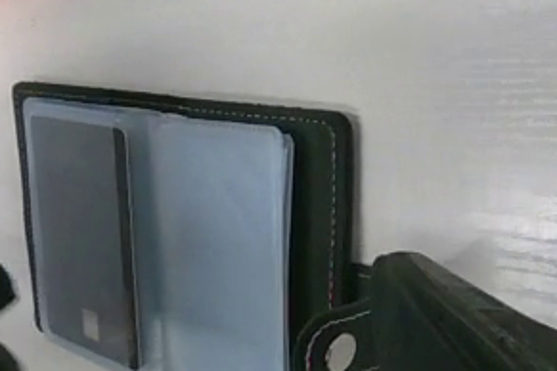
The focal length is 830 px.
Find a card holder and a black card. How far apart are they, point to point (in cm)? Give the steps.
Card holder: at (234, 199), depth ≈ 24.0 cm
Black card: at (75, 152), depth ≈ 29.0 cm
Difference in the image plane ≈ 5.5 cm
Depth difference = 29.0 − 24.0 = 5.0 cm
Distance = √(difference in the image plane² + depth difference²) = √(5.5² + 5.0²) = 7.4 cm
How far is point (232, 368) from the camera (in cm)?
25.2
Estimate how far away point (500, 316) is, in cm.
10.7
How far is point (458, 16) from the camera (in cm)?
19.1
